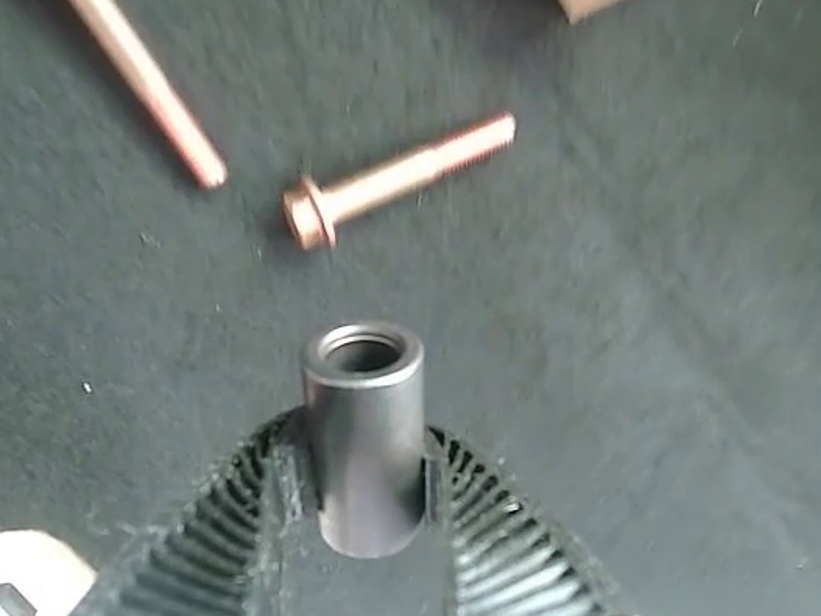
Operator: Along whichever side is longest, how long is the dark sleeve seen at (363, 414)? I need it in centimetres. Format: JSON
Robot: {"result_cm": 4.0}
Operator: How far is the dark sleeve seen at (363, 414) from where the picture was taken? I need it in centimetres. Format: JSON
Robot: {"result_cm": 10.6}
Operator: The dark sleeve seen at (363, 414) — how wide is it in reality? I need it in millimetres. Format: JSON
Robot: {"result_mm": 19}
